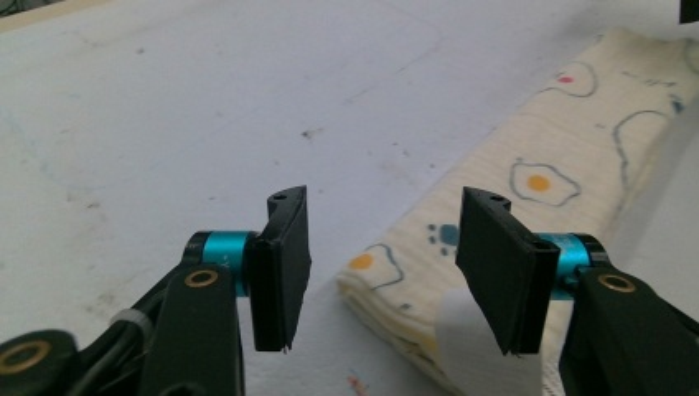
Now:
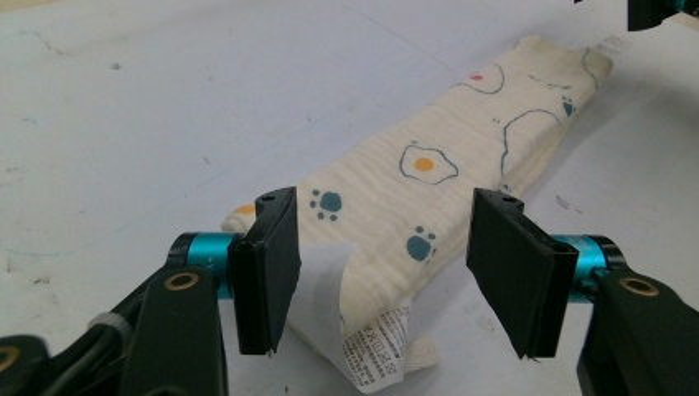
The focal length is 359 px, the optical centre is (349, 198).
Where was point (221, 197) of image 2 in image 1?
[233, 139]
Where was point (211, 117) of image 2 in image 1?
[222, 82]
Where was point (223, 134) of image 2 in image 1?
[232, 94]
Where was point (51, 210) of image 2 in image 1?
[97, 157]
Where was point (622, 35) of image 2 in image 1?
out of view
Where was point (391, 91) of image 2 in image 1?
[380, 49]
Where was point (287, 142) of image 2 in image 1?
[288, 96]
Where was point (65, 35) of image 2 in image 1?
[97, 31]
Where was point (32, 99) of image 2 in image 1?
[75, 80]
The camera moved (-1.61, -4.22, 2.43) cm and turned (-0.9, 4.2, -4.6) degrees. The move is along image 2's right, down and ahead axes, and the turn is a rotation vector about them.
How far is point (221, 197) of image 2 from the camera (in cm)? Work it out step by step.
Match in image 1: (233, 139)
Lens distortion: small
With the camera's turn undone = (233, 139) rotated by (0.9, -4.2, 4.6) degrees = (208, 121)
Parallax in y = 121 - 197 = -76 px
Pixels from centre = 121 - 198 = -77 px
Depth = (focal length × move down - pixels from centre × move ahead) / parallax = (359 × (-4.22) - (-77) × 2.43) / (-76) = (-1514.98 - (-187.11)) / (-76) = -1327.87 / (-76) = 17.5 cm
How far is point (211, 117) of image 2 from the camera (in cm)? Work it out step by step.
Match in image 1: (222, 82)
Lens distortion: small
With the camera's turn undone = (222, 82) rotated by (0.9, -4.2, 4.6) degrees = (201, 61)
Parallax in y = 61 - 117 = -56 px
Pixels from centre = 61 - 198 = -137 px
Depth = (focal length × move down - pixels from centre × move ahead) / parallax = (359 × (-4.22) - (-137) × 2.43) / (-56) = (-1514.98 - (-332.91)) / (-56) = -1182.07 / (-56) = 21.1 cm
